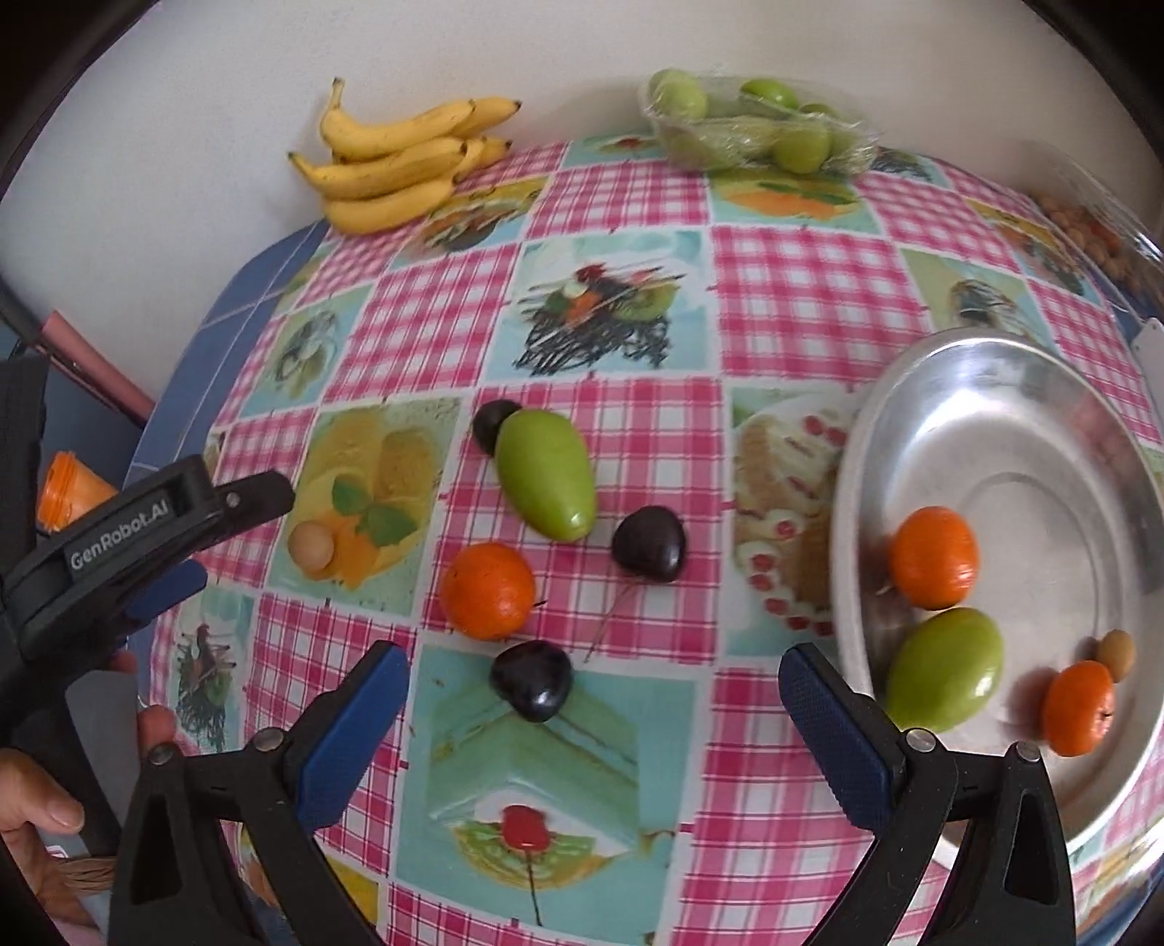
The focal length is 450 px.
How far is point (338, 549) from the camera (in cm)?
20.6
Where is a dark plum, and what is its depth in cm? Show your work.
Pixel: (531, 674)
Opposite edges: (506, 649), (563, 704)
Span in pixels = √((563 - 506)² + (704 - 649)²) = 79 px
Physical span ≈ 2.7 cm
Distance from the camera = focal length × physical span / span in pixels = 450 × 2.7 / 79 = 15.4 cm
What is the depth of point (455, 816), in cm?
14.5
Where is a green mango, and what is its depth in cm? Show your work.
Pixel: (543, 461)
Opposite edges: (529, 409), (562, 541)
Span in pixels = √((562 - 529)² + (541 - 409)²) = 136 px
Physical span ≈ 5.2 cm
Distance from the camera = focal length × physical span / span in pixels = 450 × 5.2 / 136 = 17.2 cm
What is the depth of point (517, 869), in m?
0.13
